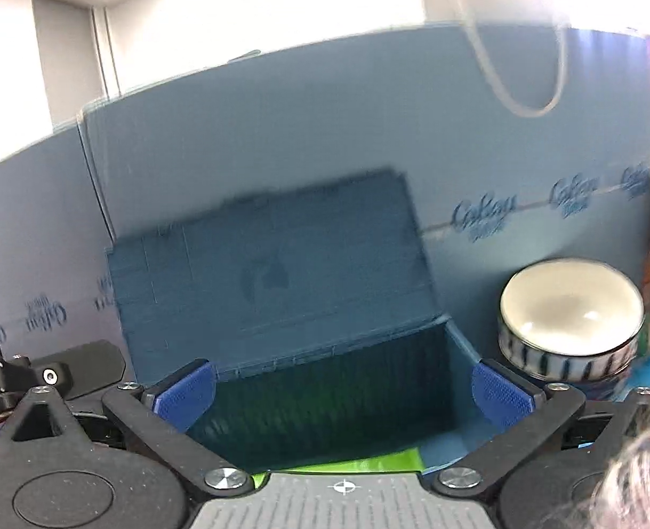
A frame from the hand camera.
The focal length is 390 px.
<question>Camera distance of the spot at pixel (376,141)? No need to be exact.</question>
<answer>24 centimeters.</answer>
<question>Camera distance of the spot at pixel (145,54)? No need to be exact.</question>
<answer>323 centimeters.</answer>
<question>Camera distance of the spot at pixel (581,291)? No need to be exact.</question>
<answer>25 centimeters.</answer>
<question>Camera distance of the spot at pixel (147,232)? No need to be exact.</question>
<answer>24 centimeters.</answer>
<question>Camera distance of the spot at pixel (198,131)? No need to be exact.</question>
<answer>23 centimeters.</answer>
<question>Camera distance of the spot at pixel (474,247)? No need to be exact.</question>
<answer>27 centimeters.</answer>
